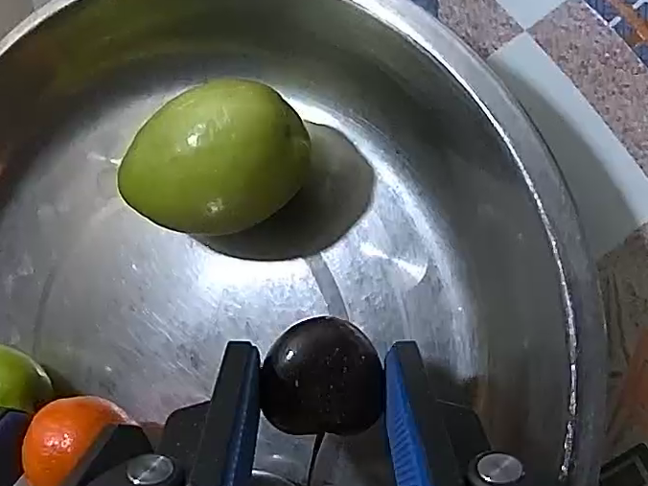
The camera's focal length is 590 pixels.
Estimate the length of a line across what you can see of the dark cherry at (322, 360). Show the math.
True span ≈ 2.5 cm
Endpoints: (322, 317), (322, 432)
Apparent span = 432 - 317 = 115 px
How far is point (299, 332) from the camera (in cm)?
12.0
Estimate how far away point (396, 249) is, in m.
0.15
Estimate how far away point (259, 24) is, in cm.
16.0
